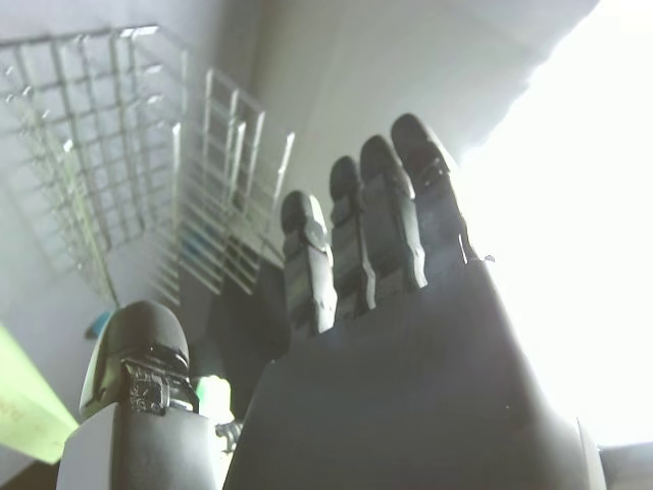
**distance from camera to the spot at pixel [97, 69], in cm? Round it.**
About 25 centimeters.

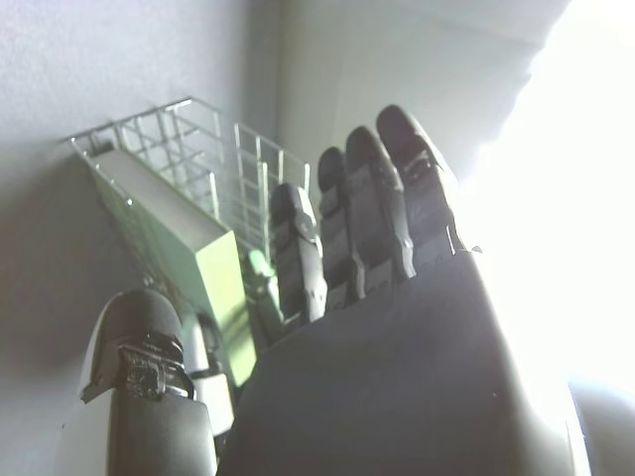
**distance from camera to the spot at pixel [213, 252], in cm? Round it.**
About 22 centimeters.

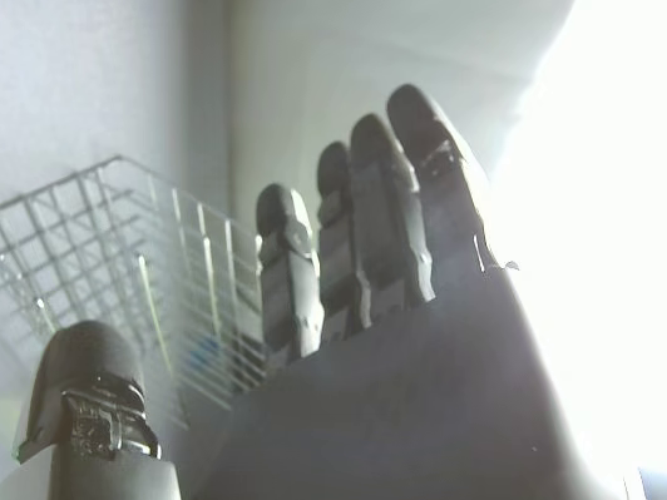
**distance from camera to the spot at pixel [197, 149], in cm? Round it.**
About 39 centimeters.

